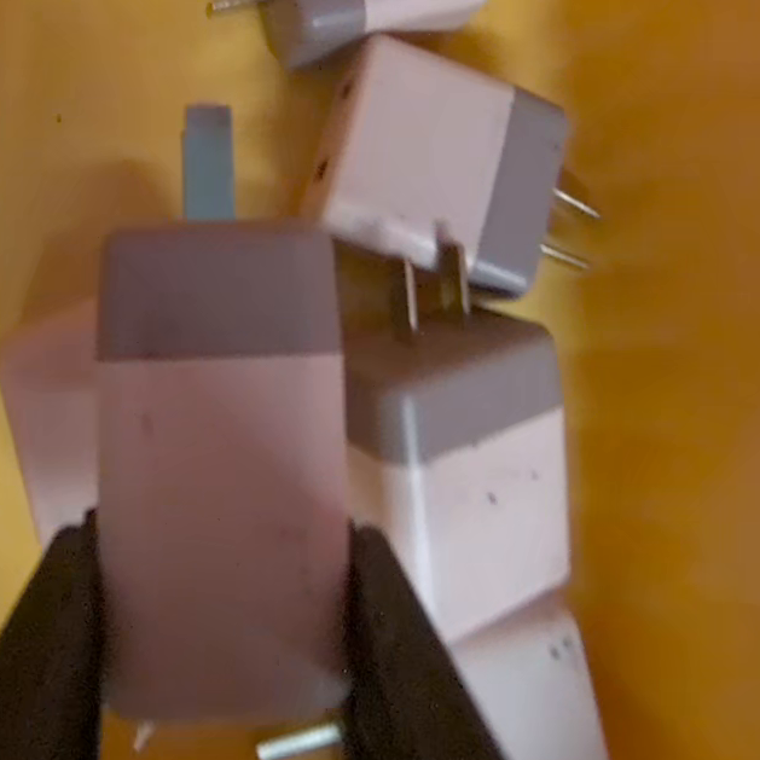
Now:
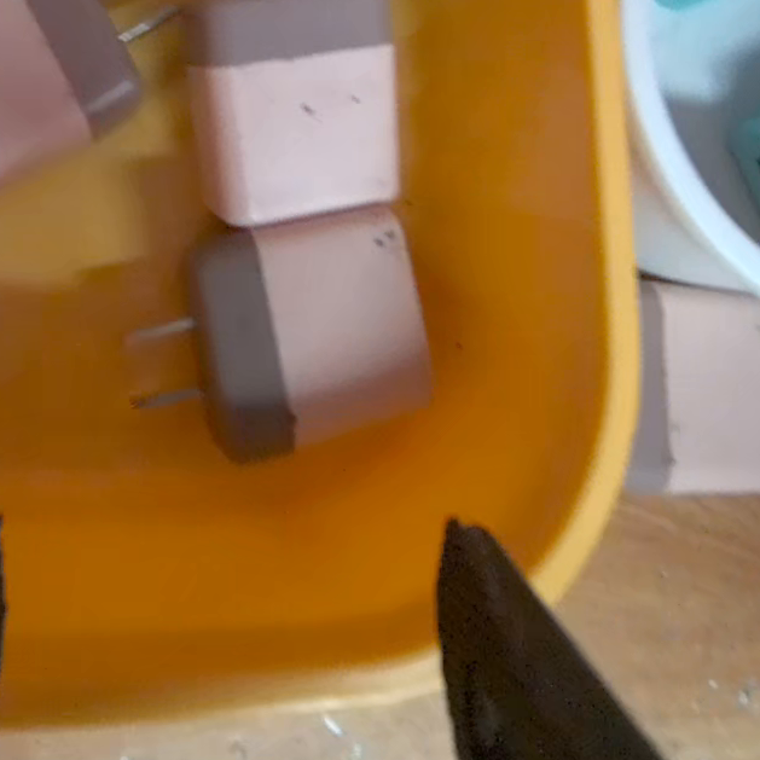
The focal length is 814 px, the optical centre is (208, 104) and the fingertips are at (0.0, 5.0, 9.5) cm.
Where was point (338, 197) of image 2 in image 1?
[513, 598]
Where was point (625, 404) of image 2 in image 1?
out of view
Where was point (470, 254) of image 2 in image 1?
[656, 660]
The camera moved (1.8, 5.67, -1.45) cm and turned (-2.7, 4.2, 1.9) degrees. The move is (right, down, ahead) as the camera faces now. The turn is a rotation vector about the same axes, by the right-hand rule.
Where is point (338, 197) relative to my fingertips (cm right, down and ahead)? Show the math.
Same point in image 1: (513, 598)
Lens distortion: small
Corrected for the turn = (513, 598) rotated by (2.7, -4.2, -1.9) degrees = (454, 527)
Disparity in y = 527 − 197 = 330 px
Pixels from centre = 527 − 104 = 423 px
Depth = (focal length × move down − pixels from centre × move ahead) / disparity = (814 × 5.67 − 423 × (-1.45)) / 330 = (4615.38 − (-613.35)) / 330 = 5228.73 / 330 = 15.8 cm
Right of the camera = (x − centre x) × depth / focal length = (338 − 208) × 15.8 / 814 = 2.5 cm
Down from the camera = (y − centre y) × depth / focal length = (197 − 104) × 15.8 / 814 = 1.8 cm
Offset = (right, down, depth) − fingertips = (2.5, 1.8, 15.8) − (0.0, 5.0, 9.5) = (2.5, -3.2, 6.3) cm
Between the fingers? no
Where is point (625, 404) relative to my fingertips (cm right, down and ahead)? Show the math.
Same point in image 1: out of view, so can't triangulate
Depth ≈ 13.0 cm
Right of the camera ≈ 6.6 cm
Down from the camera ≈ 4.5 cm
Offset = (right, down, depth) − fingertips = (6.6, 4.5, 13.0) − (0.0, 5.0, 9.5) = (6.6, -0.5, 3.5) cm
Between the fingers? no
